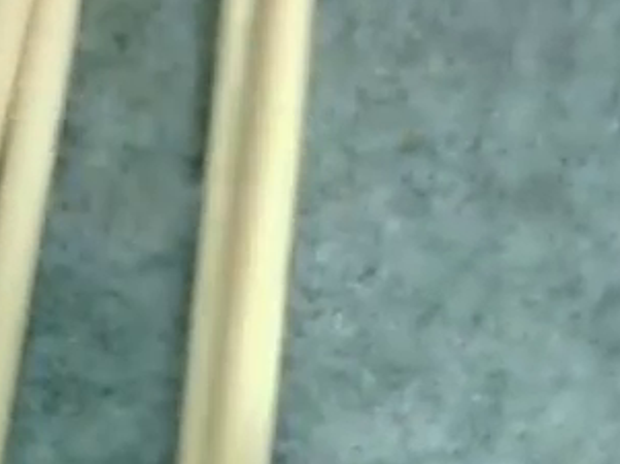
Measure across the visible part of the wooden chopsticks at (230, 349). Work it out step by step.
Physical span ≈ 1.2 cm
Edge pixels: (188, 345), (280, 354)
Span in the image = √((280 - 188)² + (354 - 345)²) = 92 px
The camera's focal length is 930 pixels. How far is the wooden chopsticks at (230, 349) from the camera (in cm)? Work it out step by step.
Depth = focal length × physical span / span in the image = 930 × 1.2 / 92 = 12.1 cm
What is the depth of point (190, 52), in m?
0.115
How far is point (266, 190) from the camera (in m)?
0.113
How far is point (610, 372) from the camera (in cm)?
12.3
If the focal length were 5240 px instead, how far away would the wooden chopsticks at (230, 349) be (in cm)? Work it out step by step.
Depth = focal length × physical span / span in the image = 5240 × 1.2 / 92 = 68.3 cm
